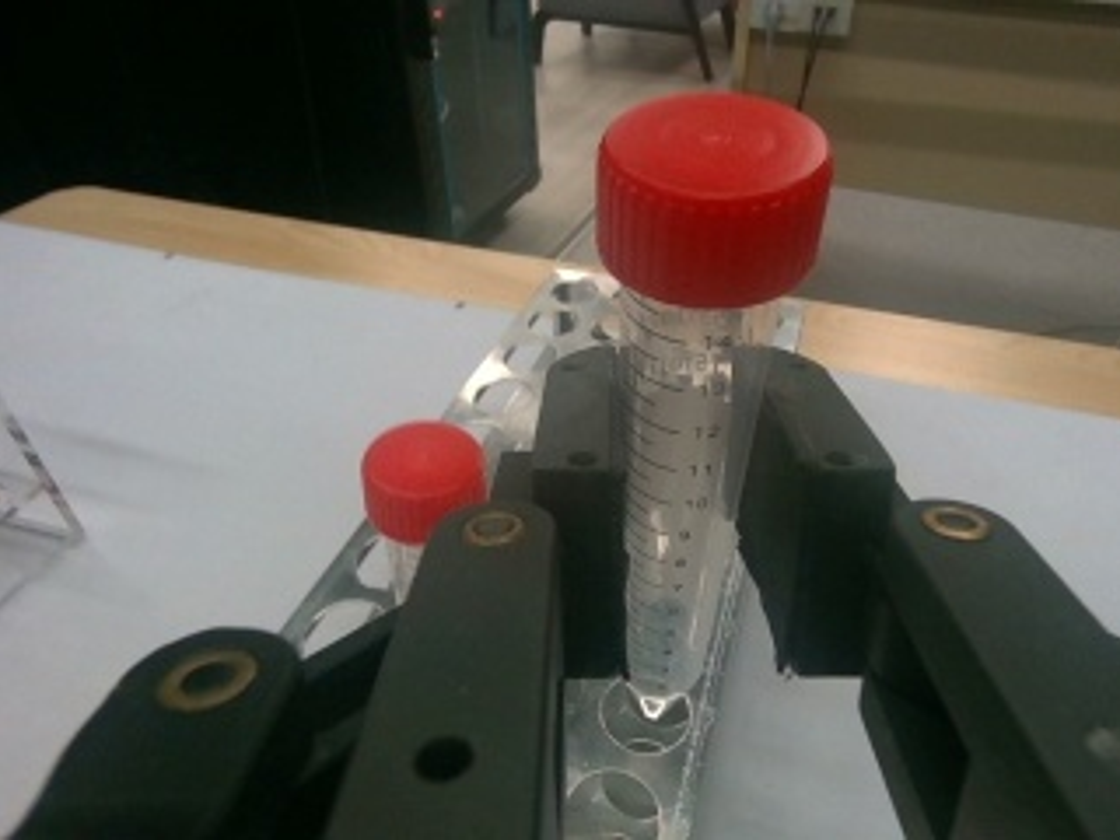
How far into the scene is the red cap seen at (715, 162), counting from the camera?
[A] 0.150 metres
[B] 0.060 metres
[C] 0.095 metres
[B]
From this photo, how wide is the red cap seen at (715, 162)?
0.018 metres
